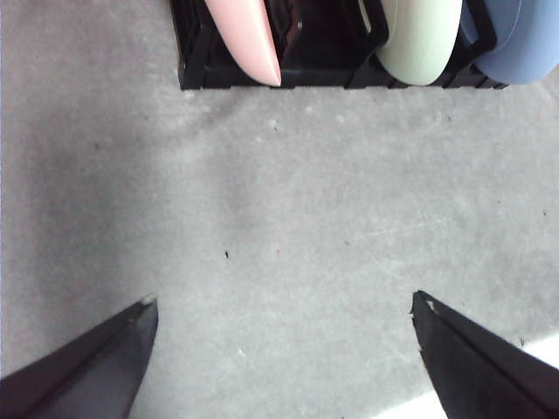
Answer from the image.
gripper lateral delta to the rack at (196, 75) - Left by 0.07 m
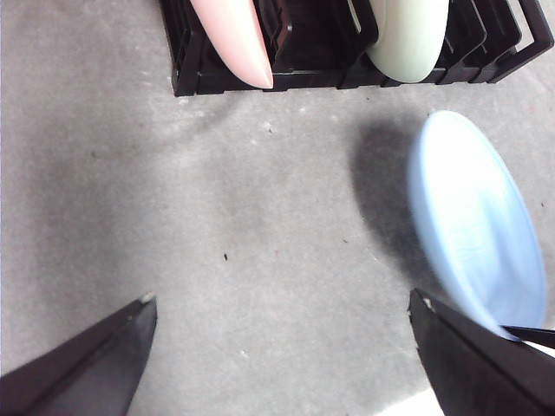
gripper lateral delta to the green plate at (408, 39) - Right by 0.09 m
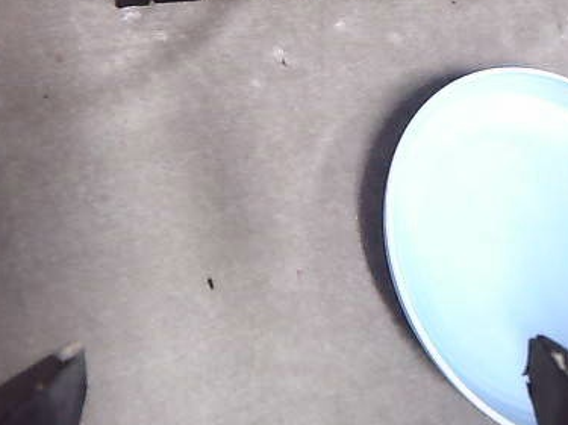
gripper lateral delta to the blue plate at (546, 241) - Right by 0.13 m
